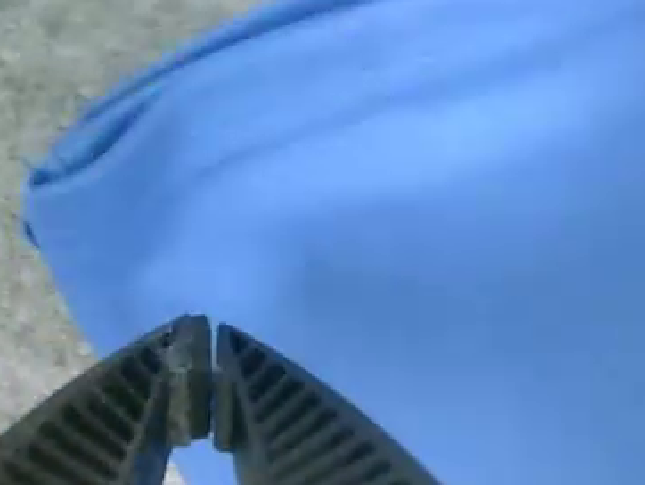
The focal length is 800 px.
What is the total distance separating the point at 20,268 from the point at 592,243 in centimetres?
12.7

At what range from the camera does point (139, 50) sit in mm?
156

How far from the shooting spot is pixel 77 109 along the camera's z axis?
16.1cm

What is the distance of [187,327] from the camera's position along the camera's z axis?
0.132m

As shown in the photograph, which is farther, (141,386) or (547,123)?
(547,123)

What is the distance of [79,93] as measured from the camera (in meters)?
0.160

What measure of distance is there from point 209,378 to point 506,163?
79 mm

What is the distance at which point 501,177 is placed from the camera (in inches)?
6.61

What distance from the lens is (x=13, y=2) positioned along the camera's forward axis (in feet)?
0.496

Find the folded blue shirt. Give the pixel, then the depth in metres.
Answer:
[480, 229], 0.173 metres

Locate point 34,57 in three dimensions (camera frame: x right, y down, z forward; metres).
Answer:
(-0.058, -0.037, 0.156)

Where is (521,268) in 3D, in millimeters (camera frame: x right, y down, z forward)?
(43, 5, 178)

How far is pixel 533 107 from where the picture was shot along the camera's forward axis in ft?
0.521

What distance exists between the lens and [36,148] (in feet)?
0.541

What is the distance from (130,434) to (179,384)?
0.56 inches

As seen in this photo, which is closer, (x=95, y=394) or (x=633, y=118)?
(x=95, y=394)

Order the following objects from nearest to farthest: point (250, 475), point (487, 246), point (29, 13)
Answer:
point (250, 475) < point (29, 13) < point (487, 246)

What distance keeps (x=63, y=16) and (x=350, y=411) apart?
96 millimetres
